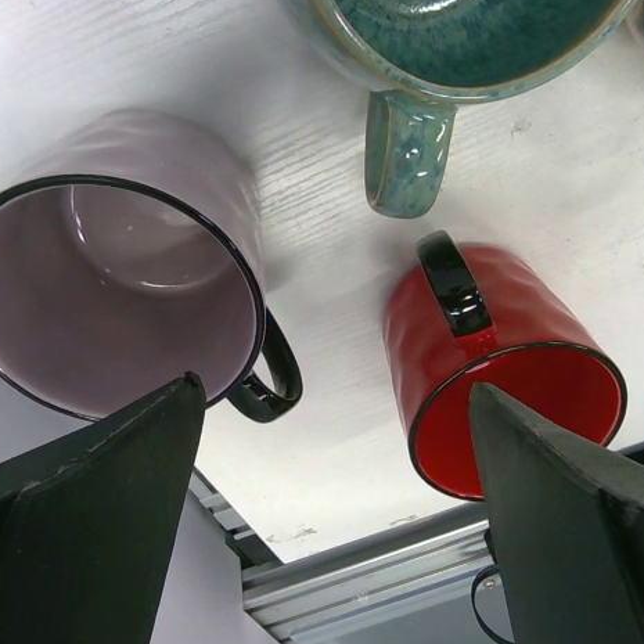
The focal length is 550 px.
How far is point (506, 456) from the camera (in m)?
0.113
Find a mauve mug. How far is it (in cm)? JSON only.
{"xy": [107, 276], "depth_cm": 23.7}
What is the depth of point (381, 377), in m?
0.305
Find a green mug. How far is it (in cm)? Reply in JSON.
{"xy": [432, 53], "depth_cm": 19.2}
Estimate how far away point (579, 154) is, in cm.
24.2
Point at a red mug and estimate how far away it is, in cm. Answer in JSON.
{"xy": [472, 317], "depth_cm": 19.1}
